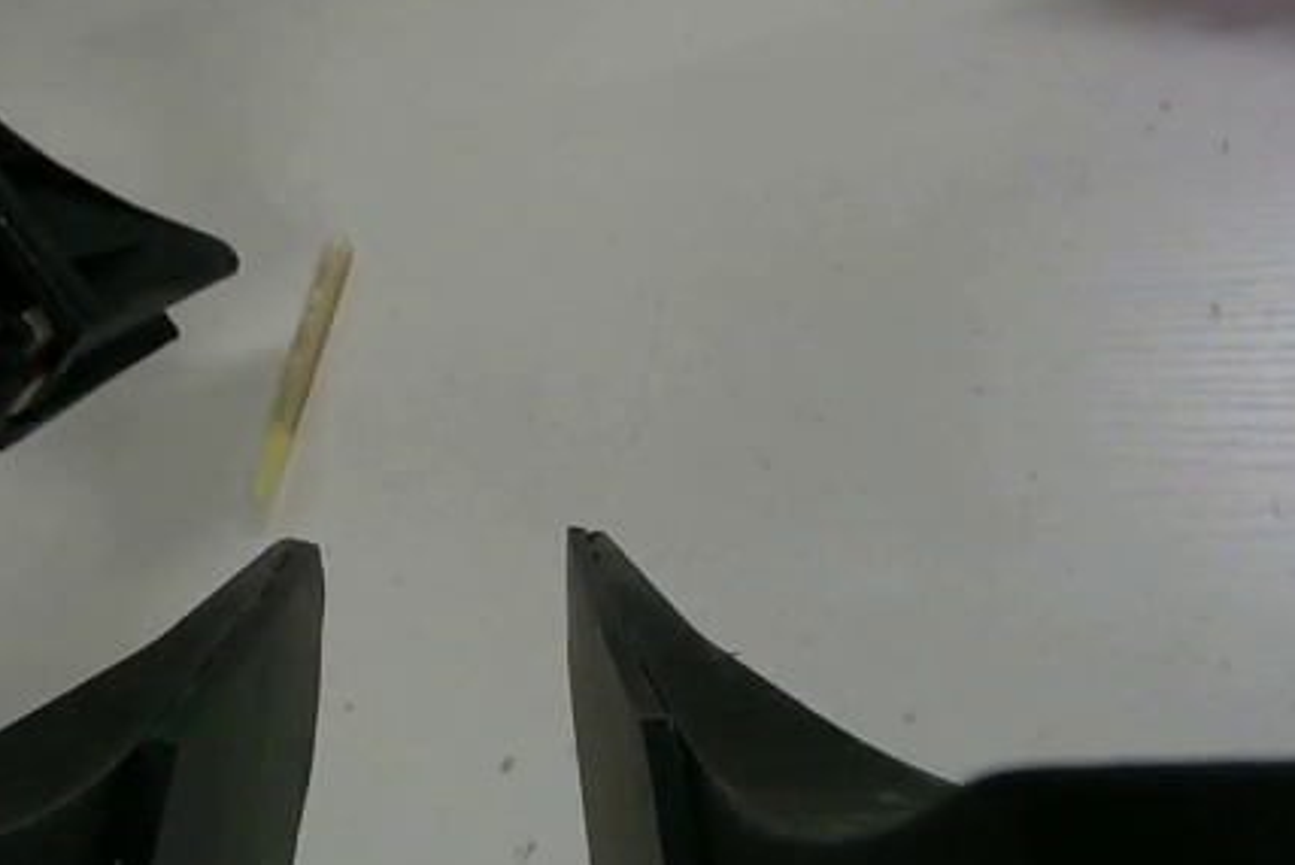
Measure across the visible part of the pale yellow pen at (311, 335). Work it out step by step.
True size ≈ 10.8 cm
Edges: (257, 498), (343, 242)
Size in the image = sqrt((343 - 257)^2 + (498 - 242)^2) = 270 px
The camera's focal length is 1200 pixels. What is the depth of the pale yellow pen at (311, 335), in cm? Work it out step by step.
Distance = focal length * true size / size in the image = 1200 * 10.8 / 270 = 48.0 cm
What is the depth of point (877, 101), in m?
0.367
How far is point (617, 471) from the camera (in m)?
0.387
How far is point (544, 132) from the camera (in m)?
0.440
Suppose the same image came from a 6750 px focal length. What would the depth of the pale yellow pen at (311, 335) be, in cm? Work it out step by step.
Distance = focal length * true size / size in the image = 6750 * 10.8 / 270 = 270.0 cm
